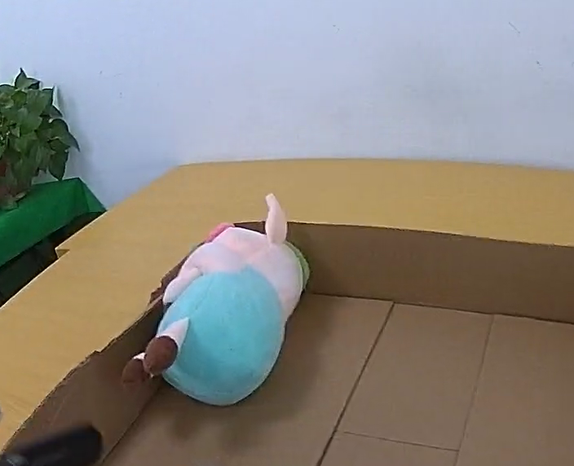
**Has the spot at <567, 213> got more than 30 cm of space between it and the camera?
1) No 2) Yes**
2

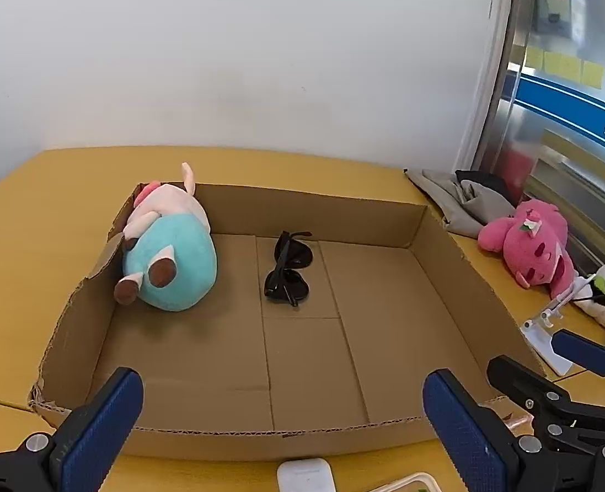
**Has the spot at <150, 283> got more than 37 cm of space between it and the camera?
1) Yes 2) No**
2

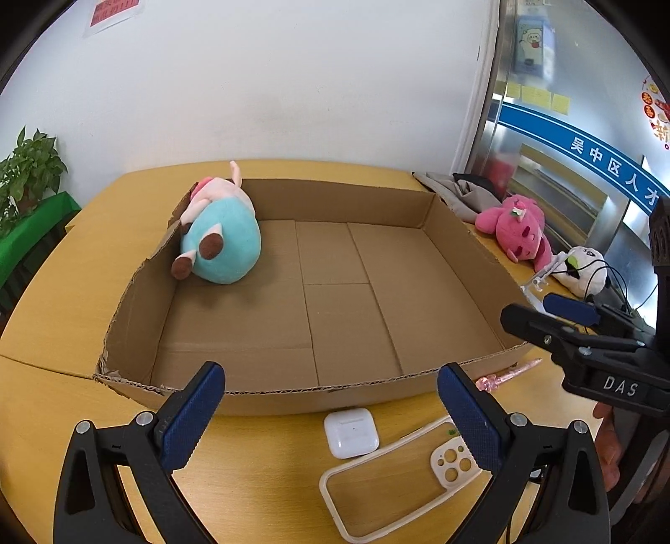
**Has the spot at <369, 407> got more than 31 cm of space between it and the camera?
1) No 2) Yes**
1

